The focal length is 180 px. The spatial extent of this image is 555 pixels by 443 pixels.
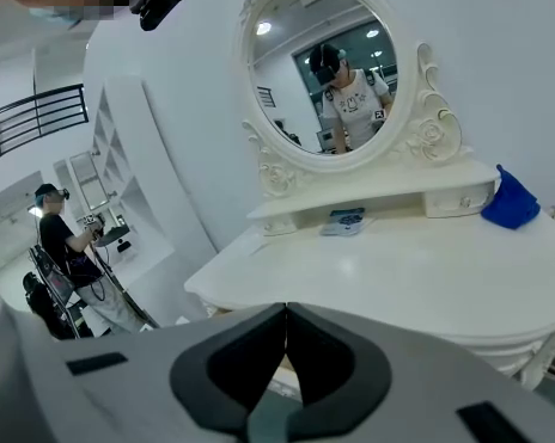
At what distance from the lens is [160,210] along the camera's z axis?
0.973 meters

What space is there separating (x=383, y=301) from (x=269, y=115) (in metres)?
0.633

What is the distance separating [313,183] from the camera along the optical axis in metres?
0.595

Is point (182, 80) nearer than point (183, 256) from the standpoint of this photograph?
Yes

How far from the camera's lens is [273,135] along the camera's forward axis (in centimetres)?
58.1

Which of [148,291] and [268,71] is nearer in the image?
[268,71]

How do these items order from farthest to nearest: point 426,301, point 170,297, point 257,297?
point 170,297 > point 257,297 > point 426,301

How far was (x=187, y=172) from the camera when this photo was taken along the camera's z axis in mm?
1011

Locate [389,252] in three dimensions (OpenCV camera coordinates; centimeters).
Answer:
(23.3, 6.7, 33.9)

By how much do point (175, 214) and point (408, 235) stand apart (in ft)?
3.805

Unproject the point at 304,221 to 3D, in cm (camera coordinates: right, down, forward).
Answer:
(9.2, 0.1, 61.2)

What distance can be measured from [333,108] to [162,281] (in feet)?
3.896

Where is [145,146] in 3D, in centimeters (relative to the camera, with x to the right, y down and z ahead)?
(-79.9, -44.3, 90.5)

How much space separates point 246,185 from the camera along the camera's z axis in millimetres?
805

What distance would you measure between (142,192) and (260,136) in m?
0.780

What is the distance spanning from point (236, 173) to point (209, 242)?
624 mm

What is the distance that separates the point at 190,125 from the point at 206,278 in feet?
2.472

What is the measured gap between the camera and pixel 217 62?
0.567 meters

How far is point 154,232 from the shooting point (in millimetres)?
1527

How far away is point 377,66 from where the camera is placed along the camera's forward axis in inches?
14.04

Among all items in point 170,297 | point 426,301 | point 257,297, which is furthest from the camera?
point 170,297

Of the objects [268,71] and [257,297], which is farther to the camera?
[268,71]

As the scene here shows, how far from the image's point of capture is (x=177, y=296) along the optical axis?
100.3 centimetres
